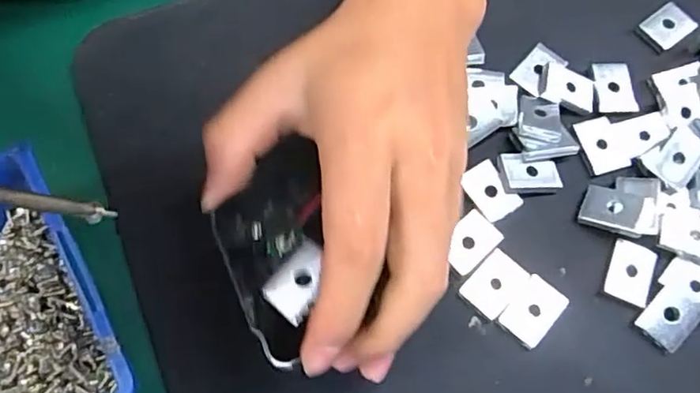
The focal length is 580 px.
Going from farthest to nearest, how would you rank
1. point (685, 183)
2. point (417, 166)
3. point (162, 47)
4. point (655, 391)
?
point (162, 47)
point (685, 183)
point (655, 391)
point (417, 166)

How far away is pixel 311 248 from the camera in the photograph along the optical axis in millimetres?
223

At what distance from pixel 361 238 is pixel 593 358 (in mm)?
139

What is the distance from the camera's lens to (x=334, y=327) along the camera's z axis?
189 mm

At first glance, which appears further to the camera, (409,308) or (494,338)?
(494,338)

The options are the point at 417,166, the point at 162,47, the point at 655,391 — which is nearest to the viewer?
the point at 417,166

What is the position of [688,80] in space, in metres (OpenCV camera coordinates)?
(0.175, -0.060, 0.301)

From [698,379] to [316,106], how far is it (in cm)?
20.5

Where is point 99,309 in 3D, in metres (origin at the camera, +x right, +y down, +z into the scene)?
(-0.087, 0.040, 0.203)

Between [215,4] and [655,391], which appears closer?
[655,391]

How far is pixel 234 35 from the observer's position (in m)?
0.311

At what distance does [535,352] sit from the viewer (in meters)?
0.256

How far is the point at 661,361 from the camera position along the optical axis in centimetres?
25.9

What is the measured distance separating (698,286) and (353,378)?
161mm

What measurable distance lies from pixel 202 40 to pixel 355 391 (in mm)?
195

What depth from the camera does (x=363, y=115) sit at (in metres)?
0.195

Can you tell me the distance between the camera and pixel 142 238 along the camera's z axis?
0.272 metres

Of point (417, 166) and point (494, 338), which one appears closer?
point (417, 166)

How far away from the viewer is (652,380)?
256 mm

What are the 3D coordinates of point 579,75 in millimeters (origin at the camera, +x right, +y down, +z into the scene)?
(120, -63, 305)

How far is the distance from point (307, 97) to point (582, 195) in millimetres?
151

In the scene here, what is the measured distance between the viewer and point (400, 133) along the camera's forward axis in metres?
0.197

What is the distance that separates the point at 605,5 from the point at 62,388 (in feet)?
1.102
